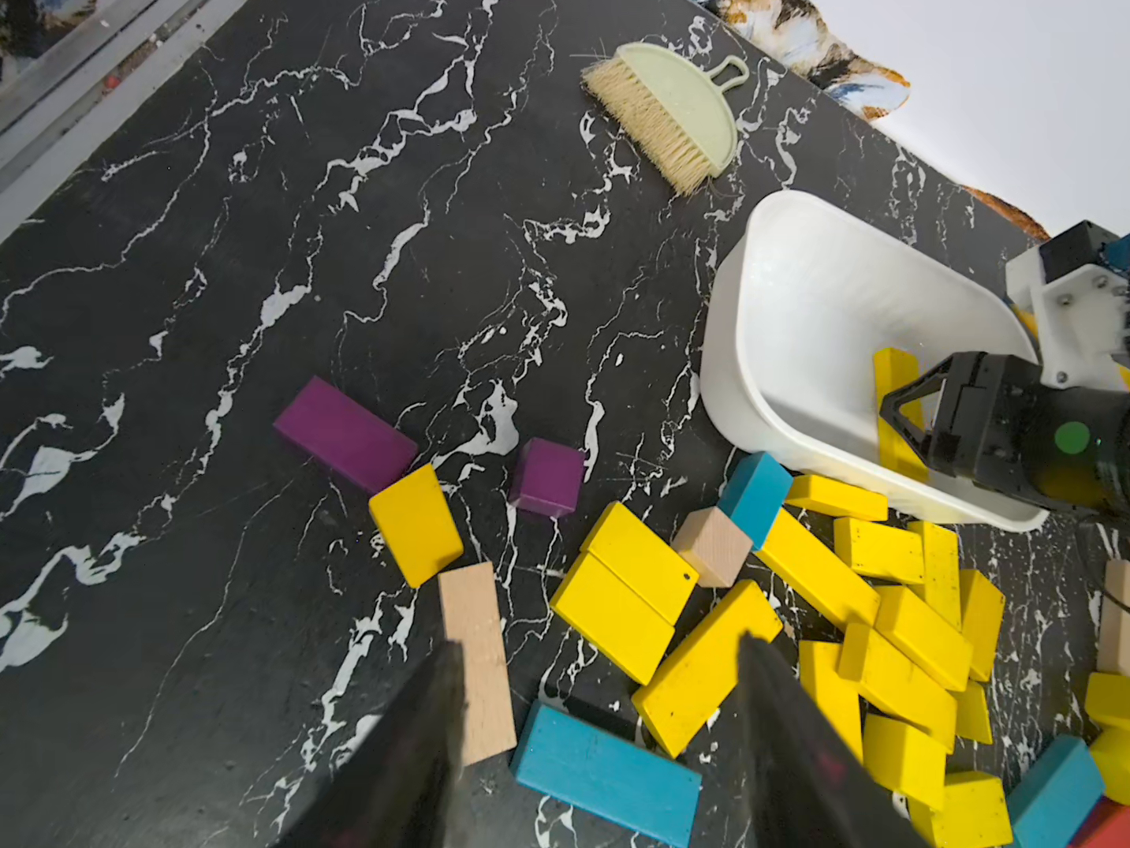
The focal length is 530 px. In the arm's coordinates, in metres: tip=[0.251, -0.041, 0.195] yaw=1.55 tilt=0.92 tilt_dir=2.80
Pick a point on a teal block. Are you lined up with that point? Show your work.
Teal block: at (571, 762)
Spot straight below the gripper: (462, 626)
Error right in the picture: about 0.054 m
Error up in the picture: about -0.053 m
Picture right, in the arm's axes = (cos(yaw), sin(yaw)) = (cos(1.55), sin(1.55)) = (0.021, 1.000)
Picture up, in the arm's axes = (-sin(yaw), cos(yaw)) = (-1.000, 0.021)
Move = error right * picture right + error up * picture up = 0.054 * (0.021, 1.000) + (-0.053) * (-1.000, 0.021) = (0.054, 0.053) m
New position = tip + move = (0.251, -0.041) + (0.054, 0.053) = (0.305, 0.012) m
Distance to move = sqrt(0.054^2 + 0.053^2) = 0.076 m
Lined up (within 0.02 m)? 0.076 >= 0.02, so no
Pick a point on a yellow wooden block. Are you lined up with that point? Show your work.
Yellow wooden block: at (792, 551)
Spot straight below the gripper: (462, 626)
Error right in the picture: about 0.188 m
Error up in the picture: about 0.036 m
Picture right, in the arm's axes = (cos(yaw), sin(yaw)) = (cos(1.55), sin(1.55)) = (0.021, 1.000)
Picture up, in the arm's axes = (-sin(yaw), cos(yaw)) = (-1.000, 0.021)
Move = error right * picture right + error up * picture up = 0.188 * (0.021, 1.000) + 0.036 * (-1.000, 0.021) = (-0.032, 0.189) m
New position = tip + move = (0.251, -0.041) + (-0.032, 0.189) = (0.219, 0.148) m
Distance to move = sqrt((-0.032)^2 + 0.189^2) = 0.192 m
Lined up (within 0.02 m)? 0.192 >= 0.02, so no
